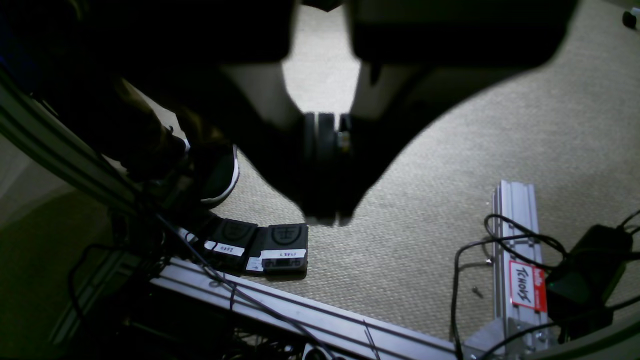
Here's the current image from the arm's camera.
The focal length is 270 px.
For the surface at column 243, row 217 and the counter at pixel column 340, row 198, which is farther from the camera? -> no counter visible
